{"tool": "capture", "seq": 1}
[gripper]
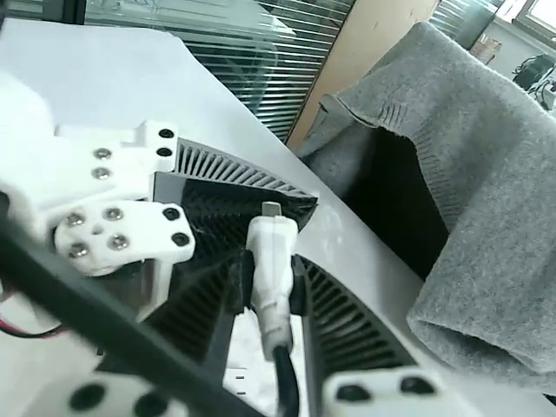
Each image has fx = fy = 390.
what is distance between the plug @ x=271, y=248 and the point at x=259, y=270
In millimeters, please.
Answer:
8
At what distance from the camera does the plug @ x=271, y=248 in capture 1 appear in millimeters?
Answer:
125
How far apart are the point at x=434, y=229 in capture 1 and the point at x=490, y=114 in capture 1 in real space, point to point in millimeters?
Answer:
186
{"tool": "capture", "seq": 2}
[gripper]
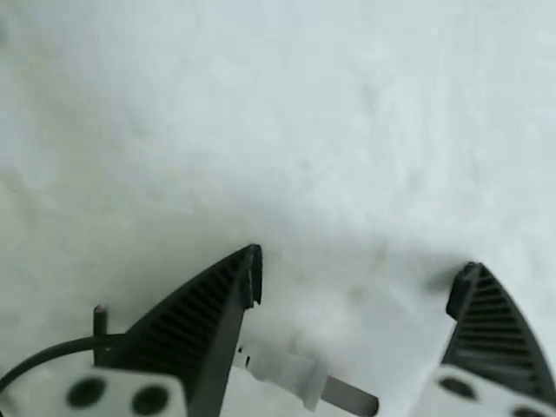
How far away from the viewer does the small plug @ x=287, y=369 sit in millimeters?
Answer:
120
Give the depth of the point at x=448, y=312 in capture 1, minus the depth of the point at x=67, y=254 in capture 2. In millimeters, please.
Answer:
249
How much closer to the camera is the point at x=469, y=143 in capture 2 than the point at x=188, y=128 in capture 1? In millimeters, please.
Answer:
375
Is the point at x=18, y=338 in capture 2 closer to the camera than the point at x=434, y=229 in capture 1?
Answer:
yes
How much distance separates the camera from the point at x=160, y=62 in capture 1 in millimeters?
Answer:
562
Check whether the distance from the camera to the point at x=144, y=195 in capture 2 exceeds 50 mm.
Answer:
yes
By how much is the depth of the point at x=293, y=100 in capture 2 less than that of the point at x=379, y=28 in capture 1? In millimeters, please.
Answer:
1180
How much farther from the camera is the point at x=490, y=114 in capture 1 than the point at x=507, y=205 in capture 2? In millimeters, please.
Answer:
268
